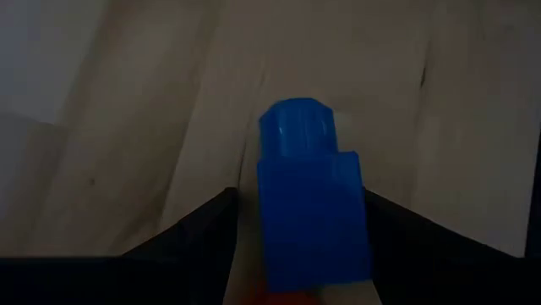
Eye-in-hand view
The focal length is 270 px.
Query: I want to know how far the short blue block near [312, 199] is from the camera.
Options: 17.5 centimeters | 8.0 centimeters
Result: 8.0 centimeters
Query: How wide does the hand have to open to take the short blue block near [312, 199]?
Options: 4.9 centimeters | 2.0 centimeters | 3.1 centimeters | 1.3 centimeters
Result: 3.1 centimeters
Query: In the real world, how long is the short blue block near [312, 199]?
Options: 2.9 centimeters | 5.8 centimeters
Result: 5.8 centimeters
